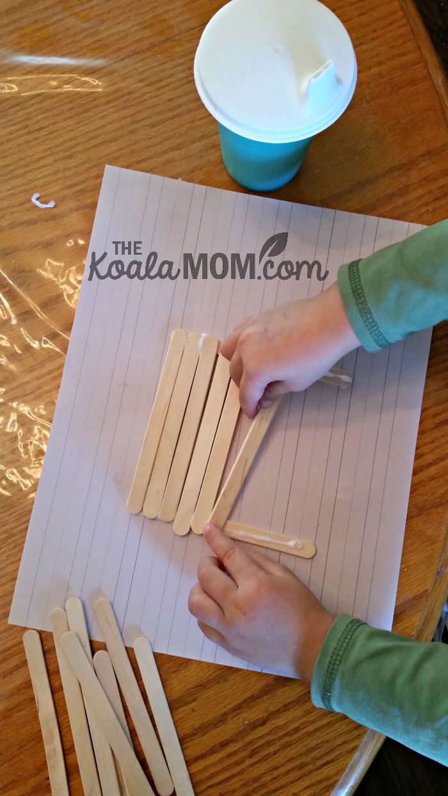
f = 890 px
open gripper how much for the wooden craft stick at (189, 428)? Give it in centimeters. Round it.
1 cm

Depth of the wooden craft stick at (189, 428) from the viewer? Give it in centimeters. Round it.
53 cm

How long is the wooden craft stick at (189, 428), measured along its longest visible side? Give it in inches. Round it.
4 in

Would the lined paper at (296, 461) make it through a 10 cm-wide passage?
no

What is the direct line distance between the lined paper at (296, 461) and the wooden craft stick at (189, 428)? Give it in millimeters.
67 mm

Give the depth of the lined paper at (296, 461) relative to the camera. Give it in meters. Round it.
0.53 m

